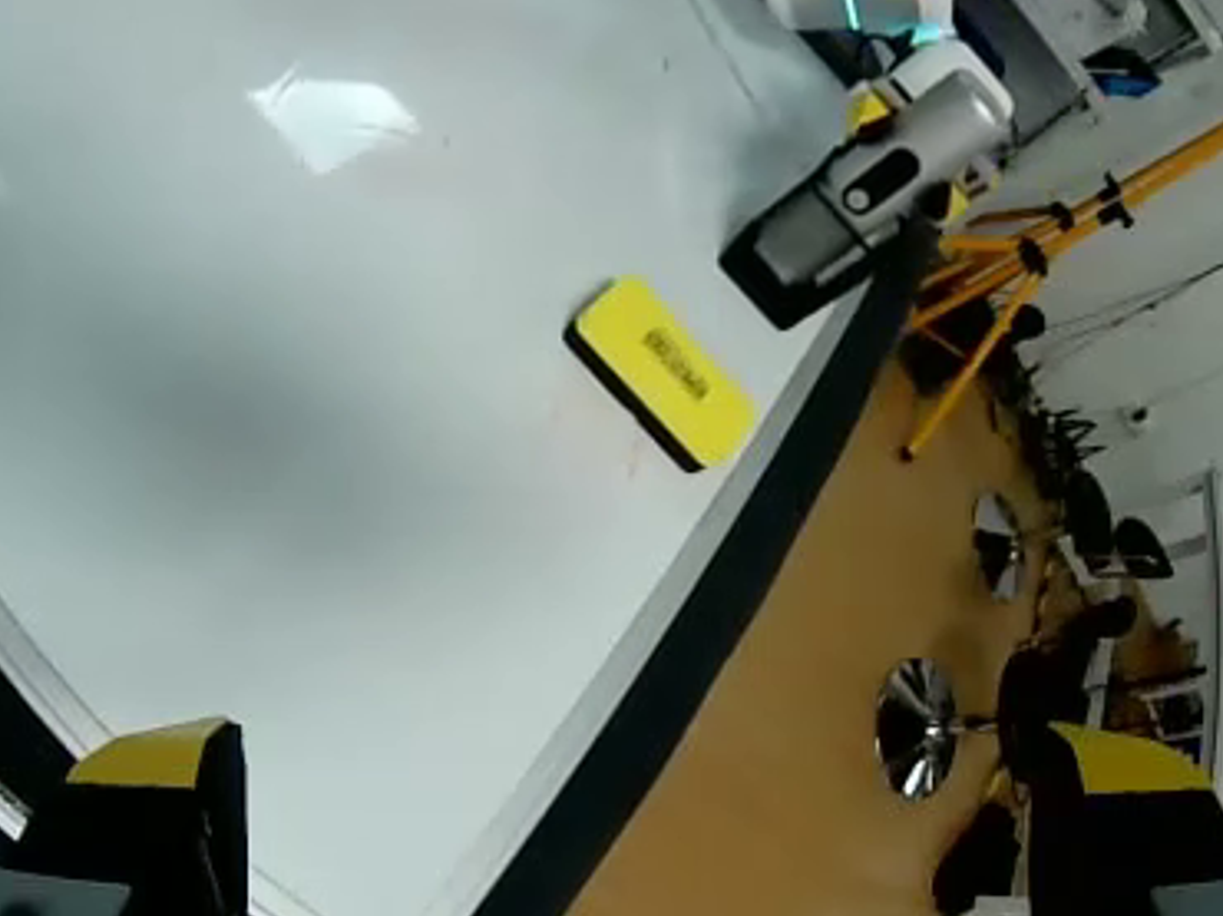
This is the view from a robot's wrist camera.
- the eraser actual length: 0.114 meters
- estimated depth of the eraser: 0.368 meters
